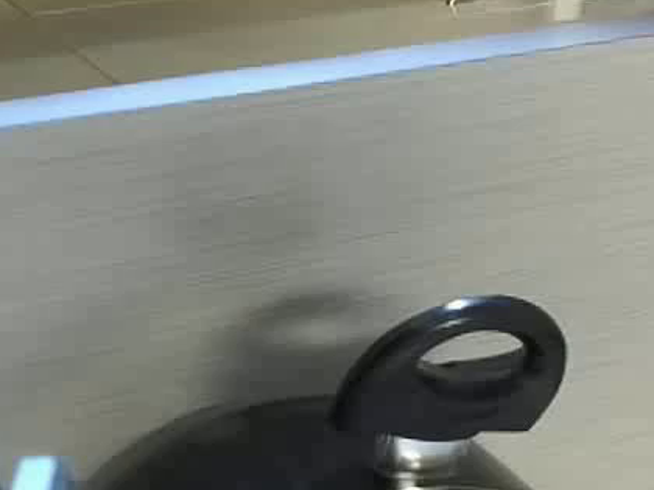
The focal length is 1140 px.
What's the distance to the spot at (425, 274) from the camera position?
Roughly 519 mm

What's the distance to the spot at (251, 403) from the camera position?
Roughly 503 mm

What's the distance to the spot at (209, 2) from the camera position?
Roughly 726 mm

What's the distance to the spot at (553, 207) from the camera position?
Roughly 534 mm

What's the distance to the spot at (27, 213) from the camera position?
Roughly 435 mm

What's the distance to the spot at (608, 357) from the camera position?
Roughly 578 mm

